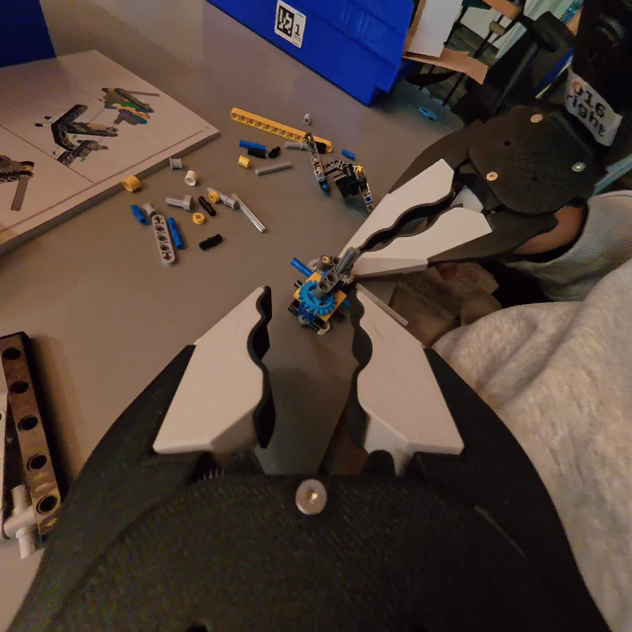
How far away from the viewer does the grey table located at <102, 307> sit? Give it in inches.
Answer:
5.6 in
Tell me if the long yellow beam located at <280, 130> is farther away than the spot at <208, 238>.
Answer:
yes
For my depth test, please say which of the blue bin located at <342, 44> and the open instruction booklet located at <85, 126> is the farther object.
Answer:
the blue bin
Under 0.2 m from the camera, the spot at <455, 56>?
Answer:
no
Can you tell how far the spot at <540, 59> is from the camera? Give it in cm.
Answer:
152.8 cm
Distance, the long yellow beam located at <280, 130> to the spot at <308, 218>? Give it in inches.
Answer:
4.4 in
